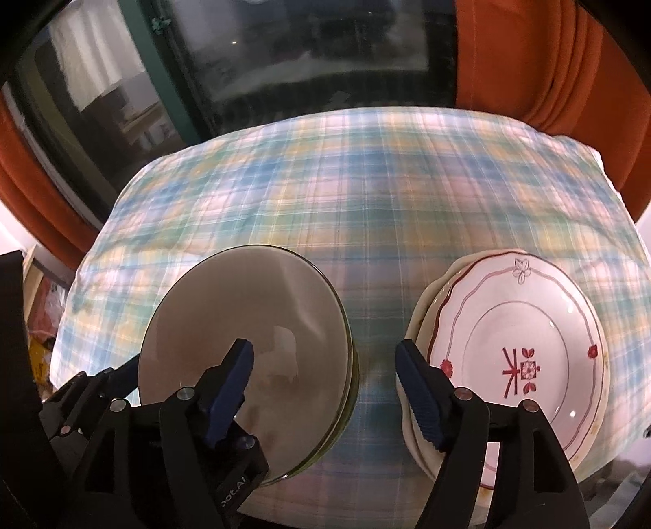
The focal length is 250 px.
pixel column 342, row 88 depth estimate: 50 centimetres
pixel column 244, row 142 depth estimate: 41 centimetres
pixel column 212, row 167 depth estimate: 39 centimetres
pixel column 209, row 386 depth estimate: 8 centimetres
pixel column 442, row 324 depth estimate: 14 centimetres
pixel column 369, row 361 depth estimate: 19 centimetres
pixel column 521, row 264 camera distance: 15 centimetres
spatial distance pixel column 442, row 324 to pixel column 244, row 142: 45 centimetres
